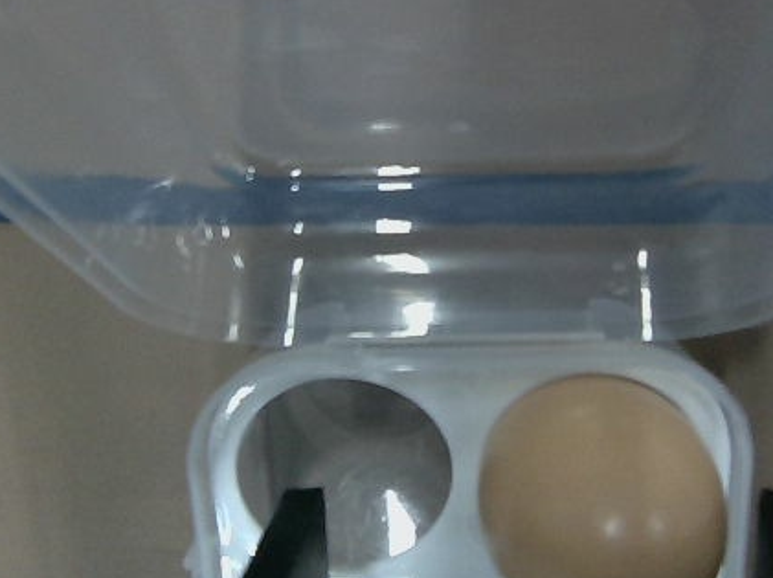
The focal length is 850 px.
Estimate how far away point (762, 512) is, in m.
0.140
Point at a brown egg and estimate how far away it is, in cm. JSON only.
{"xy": [603, 505], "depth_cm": 13.0}
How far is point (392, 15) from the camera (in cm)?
16.0
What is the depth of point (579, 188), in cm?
17.1
